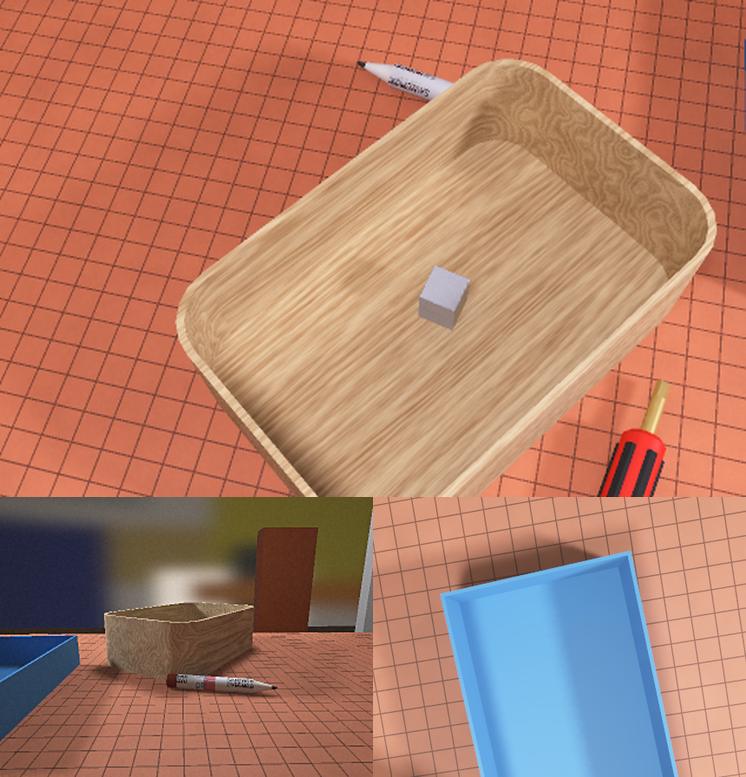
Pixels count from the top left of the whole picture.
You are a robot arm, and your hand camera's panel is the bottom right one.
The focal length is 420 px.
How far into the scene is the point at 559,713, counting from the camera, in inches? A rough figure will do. roughly 13 inches
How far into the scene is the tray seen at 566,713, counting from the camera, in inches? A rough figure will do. roughly 13 inches
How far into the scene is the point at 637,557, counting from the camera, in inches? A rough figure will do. roughly 13 inches
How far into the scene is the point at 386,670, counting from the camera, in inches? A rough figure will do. roughly 13 inches
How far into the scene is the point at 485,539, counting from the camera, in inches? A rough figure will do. roughly 13 inches
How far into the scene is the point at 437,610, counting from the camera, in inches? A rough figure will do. roughly 13 inches
